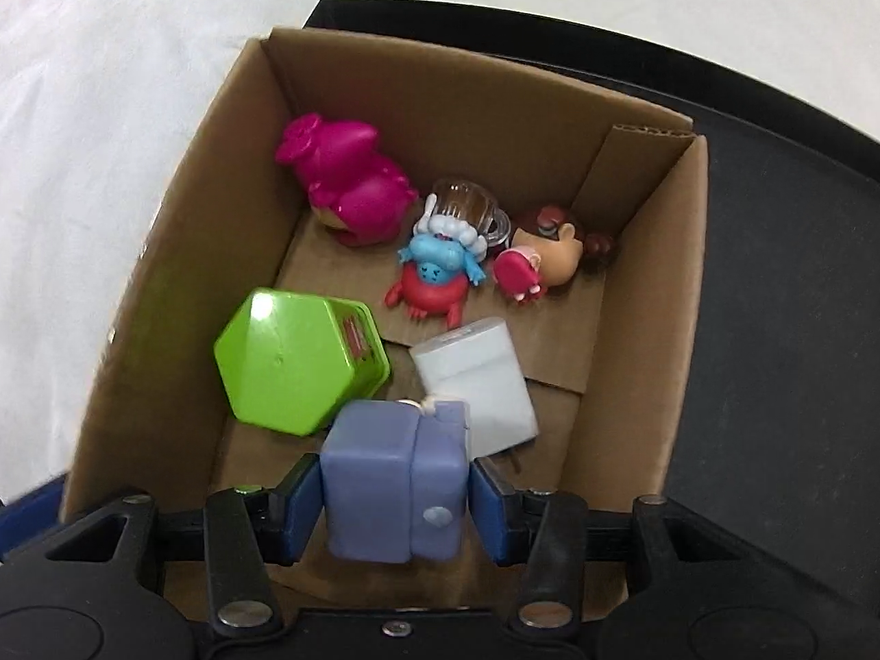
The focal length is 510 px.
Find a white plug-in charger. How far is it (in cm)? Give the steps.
Location: (471, 364)
Edge pixels: (455, 330), (499, 451)
Apparent span = √((499 - 455)² + (451 - 330)²) = 129 px
Actual span ≈ 4.8 cm
Distance = focal length · actual span / apparent span = 510 · 4.8 / 129 = 19.0 cm
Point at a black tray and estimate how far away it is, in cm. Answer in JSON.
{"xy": [802, 441], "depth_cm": 19.2}
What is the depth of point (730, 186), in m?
0.223
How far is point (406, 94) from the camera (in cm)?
16.2
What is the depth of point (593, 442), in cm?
17.0
